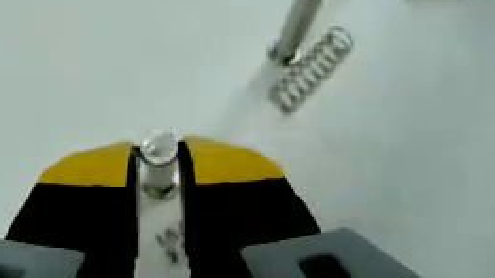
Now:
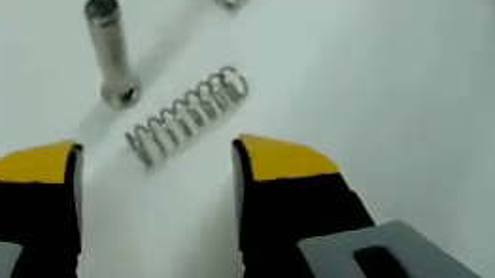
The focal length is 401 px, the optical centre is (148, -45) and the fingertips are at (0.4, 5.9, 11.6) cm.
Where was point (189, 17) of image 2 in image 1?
[241, 115]
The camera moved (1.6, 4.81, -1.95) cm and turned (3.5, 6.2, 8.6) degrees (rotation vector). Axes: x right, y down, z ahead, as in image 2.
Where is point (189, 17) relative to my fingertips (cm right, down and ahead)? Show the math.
In image 1: (241, 115)
Lens distortion: too large to triangulate
Estimated depth ≈ 19.3 cm
Right of the camera = (x − centre x) × depth ÷ focal length = (189 − 148) × 19.3 ÷ 401 = 2.0 cm
Down from the camera = (y − centre y) × depth ÷ focal length = (17 − (-45)) × 19.3 ÷ 401 = 3.0 cm
From the fingertips = (right, down, depth) − fingertips = (2.0, 3.0, 19.3) − (0.4, 5.9, 11.6) = (1.6, -2.9, 7.7) cm
Would closing now pinch that exact spot? no
